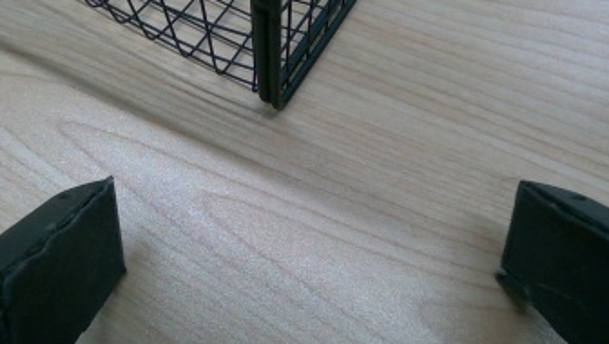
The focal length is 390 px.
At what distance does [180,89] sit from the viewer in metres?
0.11

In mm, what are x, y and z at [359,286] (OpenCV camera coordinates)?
(12, 26, 90)

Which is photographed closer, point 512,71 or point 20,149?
point 20,149

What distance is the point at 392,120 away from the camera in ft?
0.37

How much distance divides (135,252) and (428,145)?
0.262 ft

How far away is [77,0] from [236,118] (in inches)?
2.86

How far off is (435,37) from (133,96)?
3.73 inches

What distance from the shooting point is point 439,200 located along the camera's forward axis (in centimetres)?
10.2

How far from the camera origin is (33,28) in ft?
0.39

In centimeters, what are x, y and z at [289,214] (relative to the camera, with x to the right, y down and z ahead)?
(-0.4, 1.0, 9.7)

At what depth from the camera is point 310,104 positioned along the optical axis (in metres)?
0.11

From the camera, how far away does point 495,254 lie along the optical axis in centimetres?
9.7

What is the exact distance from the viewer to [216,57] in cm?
11.4

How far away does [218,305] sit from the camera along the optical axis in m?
0.09

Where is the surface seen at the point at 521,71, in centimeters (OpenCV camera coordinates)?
(6.5, -3.1, 12.3)

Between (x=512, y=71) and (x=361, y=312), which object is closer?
(x=361, y=312)

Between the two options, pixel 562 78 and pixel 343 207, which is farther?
pixel 562 78

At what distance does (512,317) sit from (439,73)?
69mm

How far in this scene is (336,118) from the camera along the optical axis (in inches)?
4.35

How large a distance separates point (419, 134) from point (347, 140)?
0.02 metres

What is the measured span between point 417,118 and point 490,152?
21 millimetres
